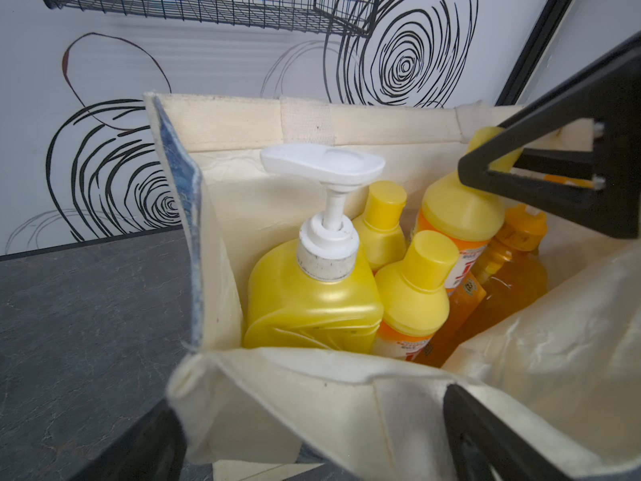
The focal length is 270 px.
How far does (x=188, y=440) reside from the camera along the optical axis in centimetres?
8.5

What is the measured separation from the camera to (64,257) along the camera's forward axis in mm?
411

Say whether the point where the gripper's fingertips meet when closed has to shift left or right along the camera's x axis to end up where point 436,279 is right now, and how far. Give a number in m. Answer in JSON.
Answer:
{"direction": "right", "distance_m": 0.071}

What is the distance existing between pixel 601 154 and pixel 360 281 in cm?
11.7

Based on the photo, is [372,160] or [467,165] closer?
[372,160]

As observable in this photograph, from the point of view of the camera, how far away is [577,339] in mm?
152

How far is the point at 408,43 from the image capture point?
496 mm

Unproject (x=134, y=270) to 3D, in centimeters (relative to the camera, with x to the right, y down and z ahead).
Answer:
(-28.8, 4.3, 40.9)

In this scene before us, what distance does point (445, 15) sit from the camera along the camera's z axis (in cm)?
49.0

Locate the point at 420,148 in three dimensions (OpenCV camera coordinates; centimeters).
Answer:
(8.4, -7.3, 22.9)

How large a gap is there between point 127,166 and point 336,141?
15.96 inches

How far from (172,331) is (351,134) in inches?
12.73

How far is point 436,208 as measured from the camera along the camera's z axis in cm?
17.8

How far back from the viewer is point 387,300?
0.581ft

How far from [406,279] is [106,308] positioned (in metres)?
0.401

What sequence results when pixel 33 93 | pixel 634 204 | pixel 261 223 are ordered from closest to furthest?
pixel 634 204
pixel 261 223
pixel 33 93

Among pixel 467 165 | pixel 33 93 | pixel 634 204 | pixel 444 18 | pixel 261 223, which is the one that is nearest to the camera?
pixel 634 204

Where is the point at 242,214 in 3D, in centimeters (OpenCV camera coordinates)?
(-5.7, -1.8, 19.6)

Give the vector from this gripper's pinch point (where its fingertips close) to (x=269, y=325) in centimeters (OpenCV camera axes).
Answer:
(-2.9, -0.4, 6.3)

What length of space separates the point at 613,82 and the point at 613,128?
0.016 meters

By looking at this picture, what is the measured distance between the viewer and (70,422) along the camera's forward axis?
272 millimetres

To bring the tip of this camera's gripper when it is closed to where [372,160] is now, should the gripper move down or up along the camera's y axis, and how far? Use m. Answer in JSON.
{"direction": "up", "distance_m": 0.086}

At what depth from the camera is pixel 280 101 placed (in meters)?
0.186

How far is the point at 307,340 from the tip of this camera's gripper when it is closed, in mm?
66

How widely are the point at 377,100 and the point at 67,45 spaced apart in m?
0.481

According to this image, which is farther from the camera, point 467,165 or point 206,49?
point 206,49

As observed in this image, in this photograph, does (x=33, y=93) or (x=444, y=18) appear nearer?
(x=33, y=93)
